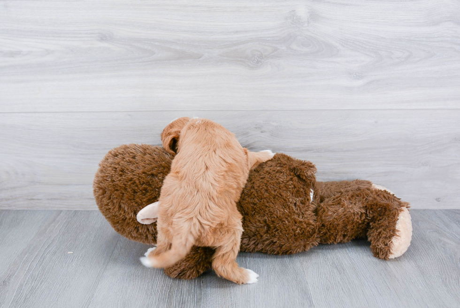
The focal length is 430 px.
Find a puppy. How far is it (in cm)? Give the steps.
Position in the image: (203, 196)
Opposite edges: (205, 119), (214, 270)
Span in pixels = √((214 − 205)² + (270 − 119)²) = 151 px
Actual span ≈ 24.6 cm
Depth = focal length × actual span / span in pixels = 430 × 24.6 / 151 = 70.1 cm
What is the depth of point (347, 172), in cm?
93.1
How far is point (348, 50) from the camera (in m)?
0.850
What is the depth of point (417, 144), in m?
0.913
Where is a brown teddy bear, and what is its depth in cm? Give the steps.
Position in the image: (260, 205)
Opposite edges: (93, 191), (410, 224)
Span in pixels = √((410 − 93)² + (224 − 191)²) = 319 px
Actual span ≈ 58.2 cm
Depth = focal length × actual span / span in pixels = 430 × 58.2 / 319 = 78.5 cm
